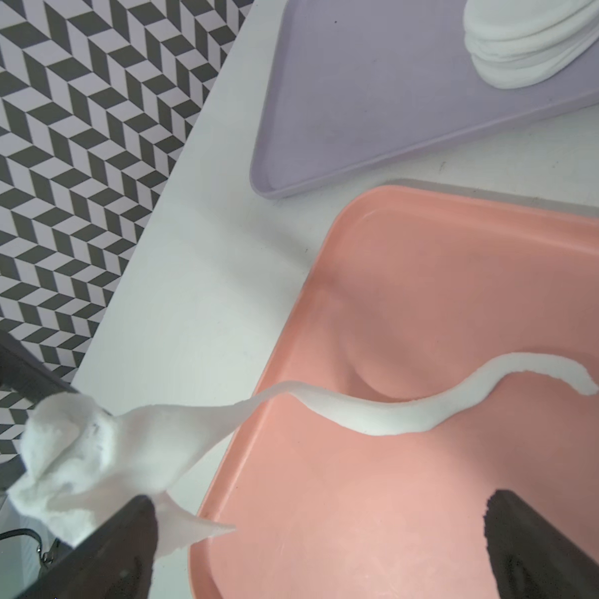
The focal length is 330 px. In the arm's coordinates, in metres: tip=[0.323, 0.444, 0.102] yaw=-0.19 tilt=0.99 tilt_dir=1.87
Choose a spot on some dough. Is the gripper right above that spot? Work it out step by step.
Dough: at (393, 415)
Going straight down, the gripper lands at: (398, 480)
Offset right in the picture ≈ 0.002 m
Offset up in the picture ≈ 0.027 m
Picture right, in the arm's axes = (cos(yaw), sin(yaw)) = (cos(-0.19), sin(-0.19)) = (0.982, -0.189)
Picture up, in the arm's axes = (-sin(yaw), cos(yaw)) = (0.189, 0.982)
Move = offset right × picture right + offset up × picture up = 0.002 × (0.982, -0.189) + 0.027 × (0.189, 0.982) = (0.007, 0.026) m
Goal = tip + move = (0.323, 0.444) + (0.007, 0.026) = (0.330, 0.470) m
Distance to move = √(0.007² + 0.026²) = 0.027 m
Lined up (within 0.02 m)? 0.027 ≥ 0.02, so no
